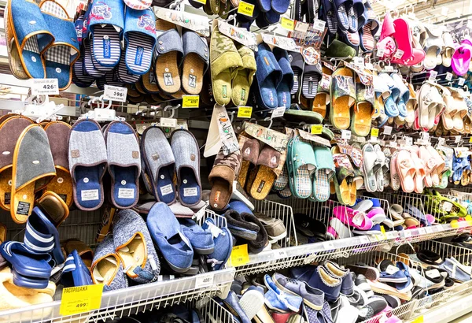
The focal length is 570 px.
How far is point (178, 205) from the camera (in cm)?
193.6
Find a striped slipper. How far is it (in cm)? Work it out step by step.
Location: (139, 39)
Endpoints: (138, 74), (140, 11)
Apparent size = √((140 - 138)² + (74 - 11)²) = 63 px
Real size ≈ 20.0 cm
Depth = focal length · real size / apparent size = 570 · 20.0 / 63 = 181.0 cm
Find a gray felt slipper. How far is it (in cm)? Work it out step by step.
Location: (30, 171)
Endpoints: (20, 223), (38, 125)
Apparent size = √((38 - 20)² + (223 - 125)²) = 100 px
Real size ≈ 27.8 cm
Depth = focal length · real size / apparent size = 570 · 27.8 / 100 = 158.5 cm
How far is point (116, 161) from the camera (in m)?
1.742
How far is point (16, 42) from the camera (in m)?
1.662
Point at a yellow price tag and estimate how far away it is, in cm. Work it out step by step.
Location: (80, 299)
Endpoints: (59, 309), (102, 291)
Apparent size = √((102 - 59)² + (309 - 291)²) = 47 px
Real size ≈ 12.2 cm
Depth = focal length · real size / apparent size = 570 · 12.2 / 47 = 148.0 cm
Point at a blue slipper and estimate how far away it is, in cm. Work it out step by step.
Location: (87, 164)
Endpoints: (86, 119), (89, 210)
Apparent size = √((89 - 86)² + (210 - 119)²) = 91 px
Real size ≈ 27.3 cm
Depth = focal length · real size / apparent size = 570 · 27.3 / 91 = 171.0 cm
